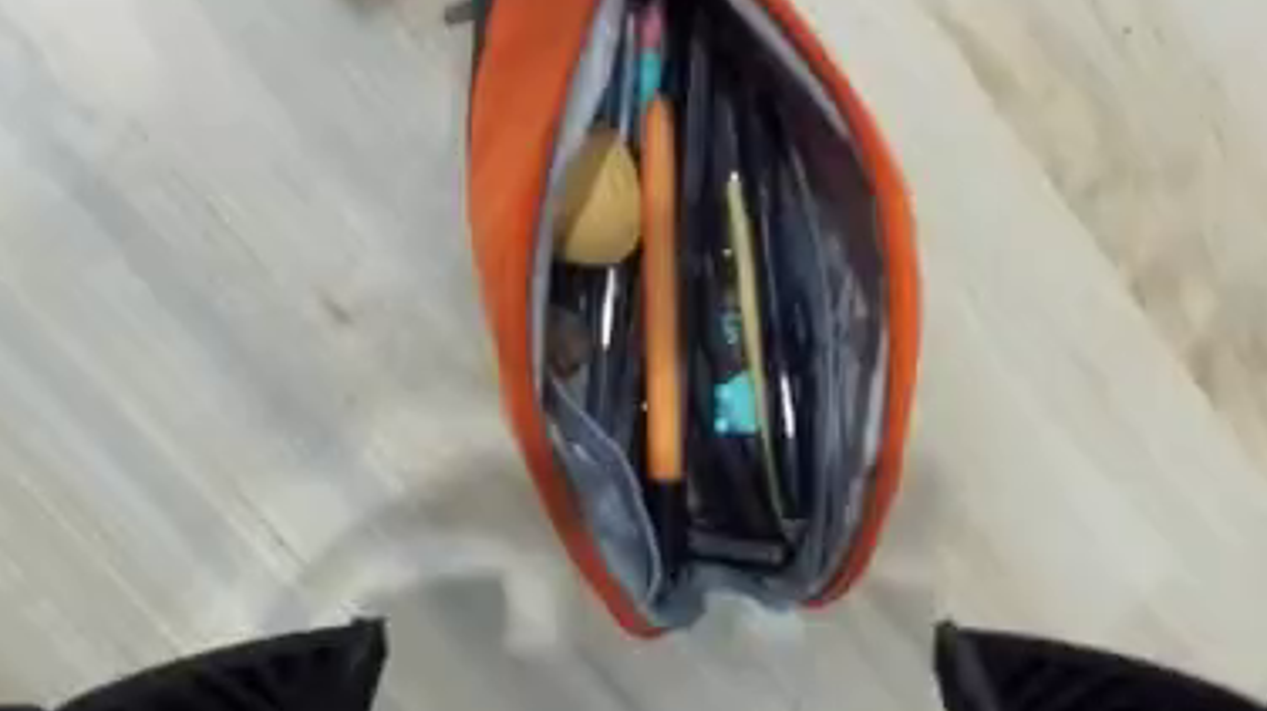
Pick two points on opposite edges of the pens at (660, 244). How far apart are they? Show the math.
True size ≈ 11.5 cm
Edge pixels: (657, 95), (665, 483)
Apparent size = √((665 − 657)² + (483 − 95)²) = 388 px
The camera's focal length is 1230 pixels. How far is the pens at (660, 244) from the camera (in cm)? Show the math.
Distance from the camera = focal length × true size ÷ apparent size = 1230 × 11.5 ÷ 388 = 36.5 cm
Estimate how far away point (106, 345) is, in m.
0.390
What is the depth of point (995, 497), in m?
0.430
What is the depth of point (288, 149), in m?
0.389
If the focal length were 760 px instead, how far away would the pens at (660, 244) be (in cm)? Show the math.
Distance from the camera = focal length × true size ÷ apparent size = 760 × 11.5 ÷ 388 = 22.5 cm
